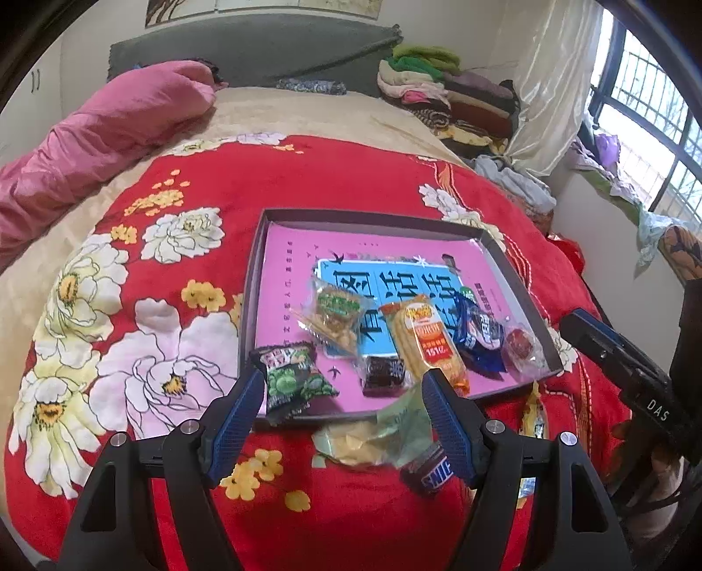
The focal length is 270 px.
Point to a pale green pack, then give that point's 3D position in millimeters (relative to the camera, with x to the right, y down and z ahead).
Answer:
(373, 434), at (17, 81, 149)

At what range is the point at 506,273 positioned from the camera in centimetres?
30.4

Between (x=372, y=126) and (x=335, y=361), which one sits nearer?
(x=335, y=361)

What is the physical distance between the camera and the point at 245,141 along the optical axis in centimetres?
46.9

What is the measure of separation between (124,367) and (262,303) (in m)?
0.142

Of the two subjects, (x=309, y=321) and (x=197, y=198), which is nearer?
(x=309, y=321)

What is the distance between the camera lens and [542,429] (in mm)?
166

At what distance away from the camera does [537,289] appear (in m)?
0.317

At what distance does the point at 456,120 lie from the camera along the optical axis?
131.7cm

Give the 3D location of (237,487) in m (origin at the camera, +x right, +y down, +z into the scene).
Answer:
(-0.069, 0.119, 0.132)

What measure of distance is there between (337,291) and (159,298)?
0.163 metres

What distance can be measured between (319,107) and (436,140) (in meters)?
0.488

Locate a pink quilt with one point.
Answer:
[109, 140]

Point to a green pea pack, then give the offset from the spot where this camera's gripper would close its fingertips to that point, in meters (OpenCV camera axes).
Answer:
(291, 377), offset (-0.034, 0.014, 0.033)

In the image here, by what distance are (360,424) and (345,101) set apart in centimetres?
143.2

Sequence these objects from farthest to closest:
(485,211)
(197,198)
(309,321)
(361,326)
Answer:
(485,211)
(197,198)
(361,326)
(309,321)

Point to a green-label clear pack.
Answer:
(338,314)

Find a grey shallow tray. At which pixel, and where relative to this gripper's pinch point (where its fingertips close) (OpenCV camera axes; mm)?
(368,215), offset (28, -136, 182)

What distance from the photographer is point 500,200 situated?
1.651ft

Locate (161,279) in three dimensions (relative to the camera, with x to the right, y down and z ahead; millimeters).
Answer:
(-174, -20, 213)

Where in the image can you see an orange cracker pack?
(432, 343)

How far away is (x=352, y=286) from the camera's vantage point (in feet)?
0.886

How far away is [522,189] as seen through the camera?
1.131 m
